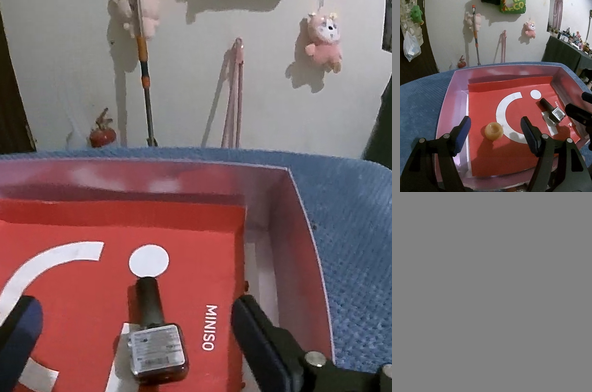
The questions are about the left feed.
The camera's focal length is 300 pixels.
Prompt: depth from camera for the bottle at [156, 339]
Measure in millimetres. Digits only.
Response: 159

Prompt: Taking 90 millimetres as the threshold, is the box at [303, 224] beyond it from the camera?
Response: Yep.

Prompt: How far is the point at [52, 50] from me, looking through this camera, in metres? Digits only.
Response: 1.132

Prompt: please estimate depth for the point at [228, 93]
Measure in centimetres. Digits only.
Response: 126.2

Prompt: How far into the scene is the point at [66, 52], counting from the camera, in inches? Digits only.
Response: 45.0

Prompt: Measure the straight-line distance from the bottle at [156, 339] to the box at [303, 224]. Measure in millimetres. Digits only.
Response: 115

